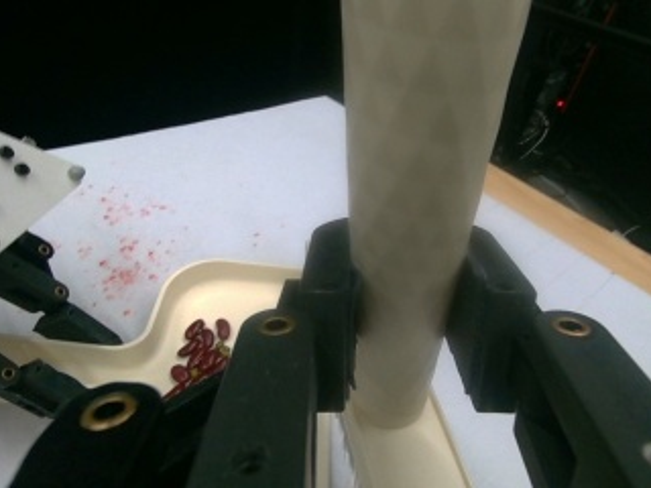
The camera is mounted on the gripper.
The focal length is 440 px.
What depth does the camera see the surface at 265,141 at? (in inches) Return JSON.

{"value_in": 18.3}

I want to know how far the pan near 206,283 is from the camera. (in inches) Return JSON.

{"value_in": 11.6}

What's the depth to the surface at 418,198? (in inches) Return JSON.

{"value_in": 2.7}

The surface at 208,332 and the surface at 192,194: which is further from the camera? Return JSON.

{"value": "surface at 192,194"}

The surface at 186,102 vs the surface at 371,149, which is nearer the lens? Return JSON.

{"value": "surface at 371,149"}

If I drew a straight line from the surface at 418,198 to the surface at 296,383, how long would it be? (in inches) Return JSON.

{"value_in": 1.3}

